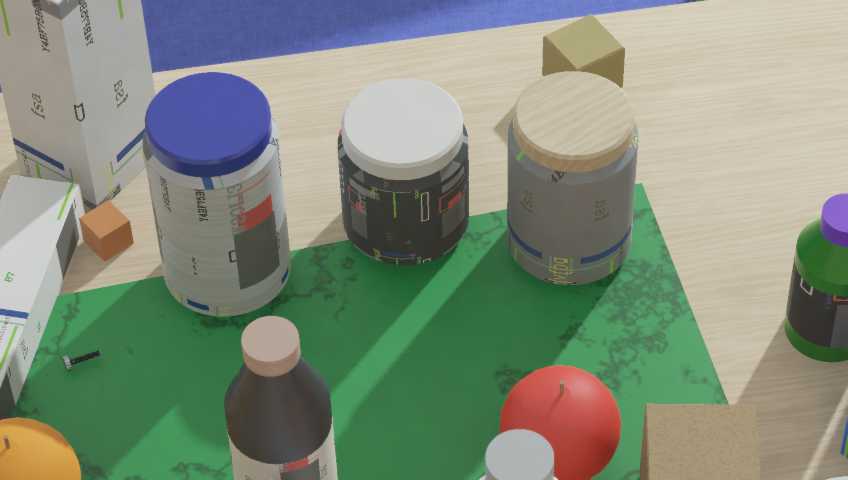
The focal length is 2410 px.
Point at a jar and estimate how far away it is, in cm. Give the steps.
Position in the image: (404, 171)
Edge pixels: (403, 78), (403, 264)
Size in pixels = 264 - 78 = 186 px
Real size ≈ 11.7 cm
Depth = focal length × real size / size in pixels = 2410 × 11.7 / 186 = 151.6 cm
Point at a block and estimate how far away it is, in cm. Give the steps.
Position in the image: (584, 50)
Edge pixels: (543, 41), (624, 53)
Size in pixels = √((624 - 543)² + (53 - 41)²) = 82 px
Real size ≈ 5.4 cm
Depth = focal length × real size / size in pixels = 2410 × 5.4 / 82 = 158.7 cm
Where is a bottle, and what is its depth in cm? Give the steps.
Position in the image: (278, 409)
Edge pixels: (224, 404), (329, 395)
Size in pixels = √((329 - 224)² + (404 - 395)²) = 105 px
Real size ≈ 5.7 cm
Depth = focal length × real size / size in pixels = 2410 × 5.7 / 105 = 130.8 cm
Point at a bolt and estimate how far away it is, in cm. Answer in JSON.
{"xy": [79, 359], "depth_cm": 146.9}
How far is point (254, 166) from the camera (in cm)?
140.3
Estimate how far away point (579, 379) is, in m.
1.381
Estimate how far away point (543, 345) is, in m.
1.476
